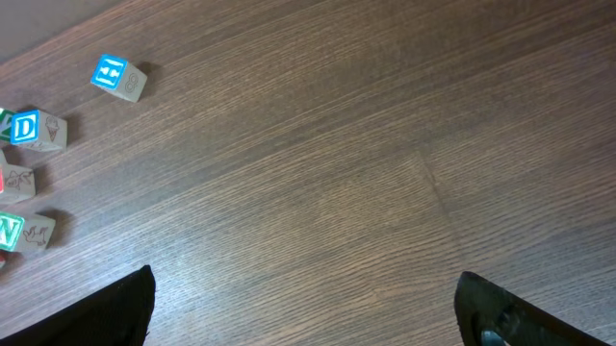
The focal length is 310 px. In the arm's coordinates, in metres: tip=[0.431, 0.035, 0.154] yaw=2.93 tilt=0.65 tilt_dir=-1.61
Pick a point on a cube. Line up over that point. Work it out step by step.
Cube: at (118, 78)
Spot straight below the gripper: (332, 257)
Offset right in the image ≈ -0.193 m
Offset up in the image ≈ 0.158 m
Image right, in the arm's axes = (cos(yaw), sin(yaw)) = (cos(2.93), sin(2.93)) = (-0.978, 0.210)
Image up, in the arm's axes = (-sin(yaw), cos(yaw)) = (-0.210, -0.978)
Move = offset right · image right + offset up · image up = -0.193 · (-0.978, 0.210) + 0.158 · (-0.210, -0.978) = (0.156, -0.195) m
Target = tip + move = (0.431, 0.035) + (0.156, -0.195) = (0.587, -0.160) m
Length of the move = √(0.156² + (-0.195)²) = 0.250 m
Lined up before the move (within 0.02 m)? 0.250 ≥ 0.02, so no
